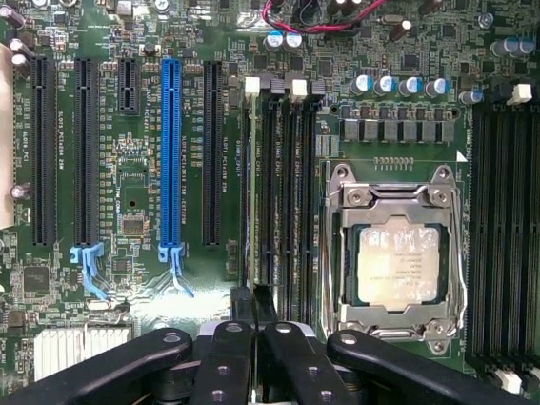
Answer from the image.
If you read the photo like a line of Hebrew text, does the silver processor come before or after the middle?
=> before
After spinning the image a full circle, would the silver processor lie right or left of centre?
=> right
